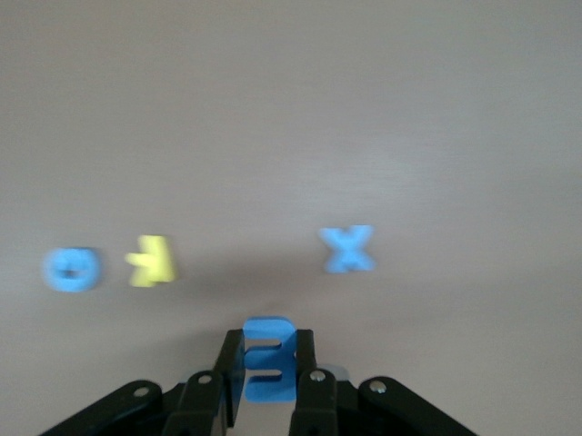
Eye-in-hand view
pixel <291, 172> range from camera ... 24 cm.
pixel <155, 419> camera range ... 10 cm.
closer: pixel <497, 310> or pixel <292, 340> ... Pixel <292, 340>.
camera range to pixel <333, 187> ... 24 cm.
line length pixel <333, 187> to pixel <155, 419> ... 17 cm.
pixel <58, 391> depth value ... 24 cm.
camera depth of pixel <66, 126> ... 25 cm.
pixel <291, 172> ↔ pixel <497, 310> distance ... 17 cm.
